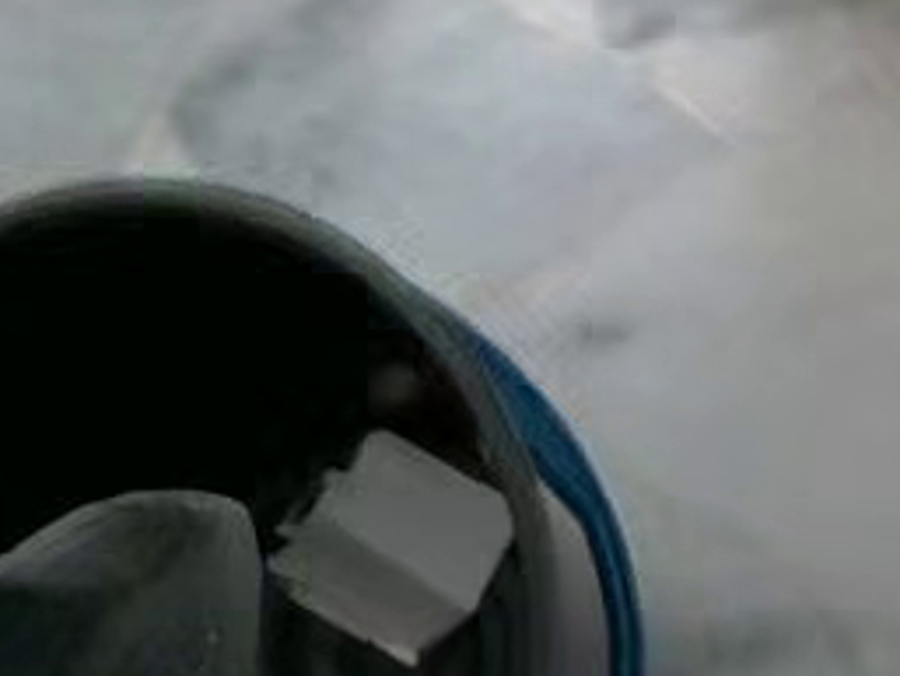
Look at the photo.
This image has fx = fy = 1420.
The small white scrap less wide than 0.04 meters?
No
Could you estimate how far the small white scrap is from the camera? I need it in metres. Digits only.
0.695
